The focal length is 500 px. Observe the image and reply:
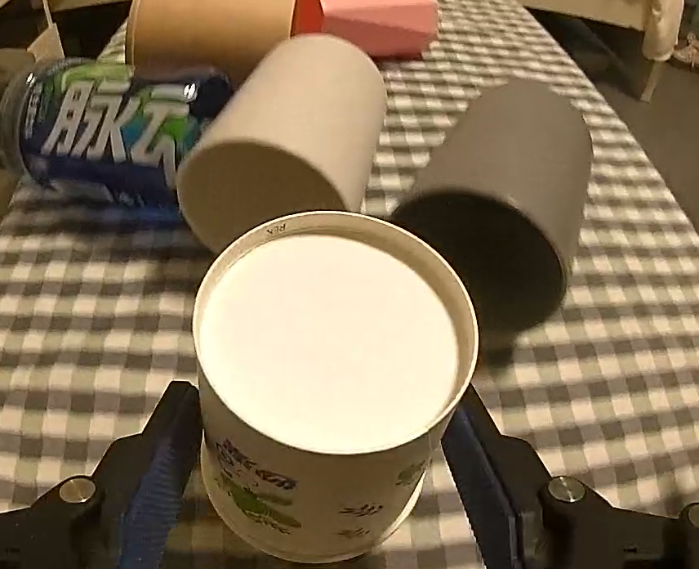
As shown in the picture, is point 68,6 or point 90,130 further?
point 68,6

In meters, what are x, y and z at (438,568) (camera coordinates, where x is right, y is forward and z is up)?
(0.030, 0.144, -0.092)

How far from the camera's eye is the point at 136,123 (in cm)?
18.5

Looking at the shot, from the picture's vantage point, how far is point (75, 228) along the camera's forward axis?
22.2 centimetres

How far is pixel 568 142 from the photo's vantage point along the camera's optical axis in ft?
0.619

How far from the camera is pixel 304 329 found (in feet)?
0.333

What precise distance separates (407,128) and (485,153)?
5.09 inches

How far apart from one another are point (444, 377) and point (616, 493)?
4.73 inches

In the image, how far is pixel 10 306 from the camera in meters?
0.190

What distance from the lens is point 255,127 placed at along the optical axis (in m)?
0.167

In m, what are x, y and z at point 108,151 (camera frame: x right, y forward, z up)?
(-0.101, 0.188, 0.055)

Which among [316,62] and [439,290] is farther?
[316,62]

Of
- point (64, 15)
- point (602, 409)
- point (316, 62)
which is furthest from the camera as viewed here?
point (64, 15)

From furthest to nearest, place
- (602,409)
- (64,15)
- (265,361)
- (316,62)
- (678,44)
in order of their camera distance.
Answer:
(678,44)
(64,15)
(316,62)
(602,409)
(265,361)

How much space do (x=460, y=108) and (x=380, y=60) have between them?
0.077m

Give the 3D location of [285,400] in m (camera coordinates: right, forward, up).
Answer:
(-0.012, 0.092, -0.022)

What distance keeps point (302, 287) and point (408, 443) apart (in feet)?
0.132

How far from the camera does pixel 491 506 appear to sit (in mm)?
82

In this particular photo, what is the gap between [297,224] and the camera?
0.116m

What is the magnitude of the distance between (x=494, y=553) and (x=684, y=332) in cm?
19.2

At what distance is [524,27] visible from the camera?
0.413 m

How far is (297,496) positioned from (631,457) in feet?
0.473

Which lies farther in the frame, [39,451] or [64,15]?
[64,15]
